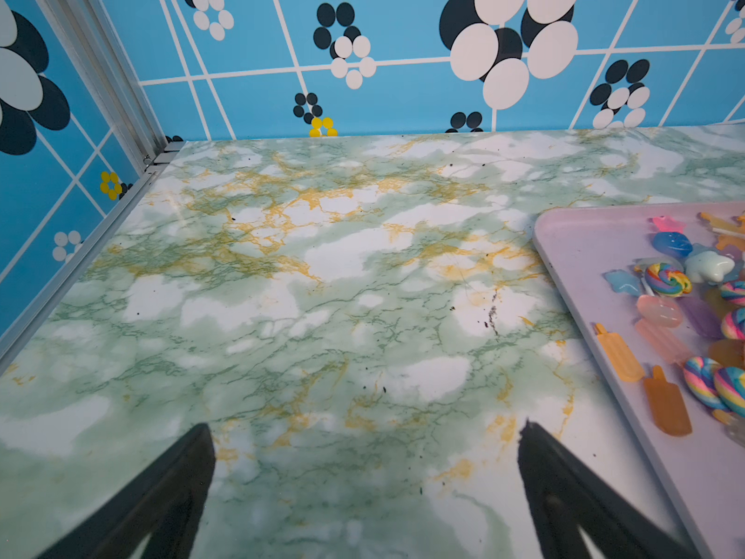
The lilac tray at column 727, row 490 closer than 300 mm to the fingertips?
Yes
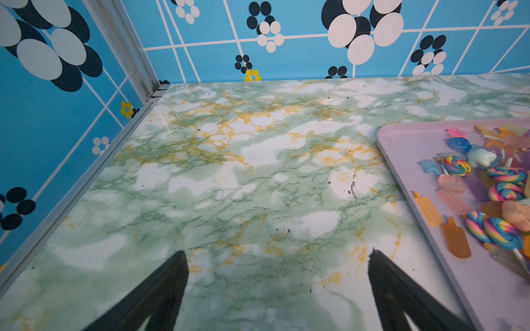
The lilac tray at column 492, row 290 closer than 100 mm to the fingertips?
No
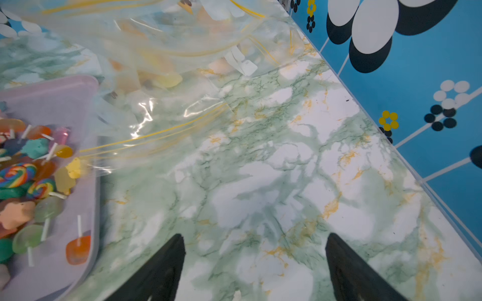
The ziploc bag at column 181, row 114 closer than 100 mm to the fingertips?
No
